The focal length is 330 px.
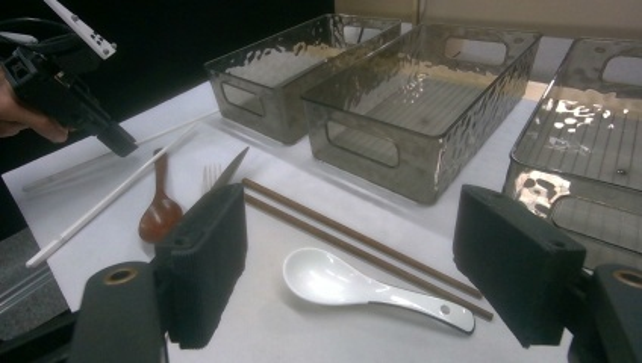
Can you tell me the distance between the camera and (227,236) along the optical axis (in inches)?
3.08

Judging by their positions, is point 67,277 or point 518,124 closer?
point 67,277

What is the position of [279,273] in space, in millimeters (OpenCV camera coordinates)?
(-33, 74, 269)

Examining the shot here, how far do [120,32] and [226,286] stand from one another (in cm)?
129.5

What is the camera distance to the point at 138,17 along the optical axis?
1097 millimetres

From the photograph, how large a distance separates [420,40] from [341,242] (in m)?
0.335

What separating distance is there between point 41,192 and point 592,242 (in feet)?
1.811

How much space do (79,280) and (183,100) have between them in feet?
1.110

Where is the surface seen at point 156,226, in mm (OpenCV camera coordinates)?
(-150, 40, 301)

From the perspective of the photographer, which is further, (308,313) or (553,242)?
(308,313)

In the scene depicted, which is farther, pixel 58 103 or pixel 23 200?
pixel 23 200

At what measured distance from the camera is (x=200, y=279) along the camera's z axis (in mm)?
64

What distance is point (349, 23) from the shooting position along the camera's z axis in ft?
1.802

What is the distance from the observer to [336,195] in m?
0.327

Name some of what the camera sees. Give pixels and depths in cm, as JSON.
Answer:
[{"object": "white spoon", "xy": [364, 288], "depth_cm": 23.6}]

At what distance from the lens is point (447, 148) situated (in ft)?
0.881

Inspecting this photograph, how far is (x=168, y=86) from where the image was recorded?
1.281 metres

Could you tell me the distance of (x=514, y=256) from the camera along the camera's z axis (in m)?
0.078
